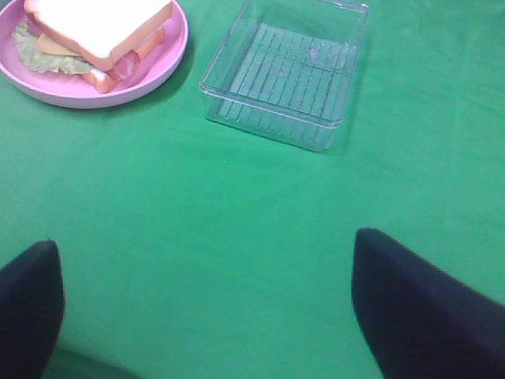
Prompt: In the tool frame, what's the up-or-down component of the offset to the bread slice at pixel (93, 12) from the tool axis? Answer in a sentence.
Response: Aligning the fingers with the bread slice at pixel (93, 12), as seen in the wrist camera, takes a vertical move of 2.2 cm up.

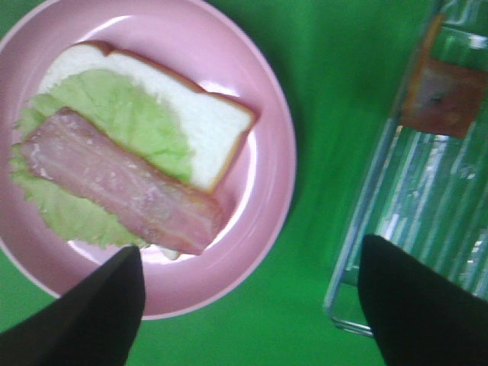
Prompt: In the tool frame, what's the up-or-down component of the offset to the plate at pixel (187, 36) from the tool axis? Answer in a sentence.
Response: Aligning the fingers with the plate at pixel (187, 36), as seen in the wrist camera, takes a vertical move of 6.4 cm up.

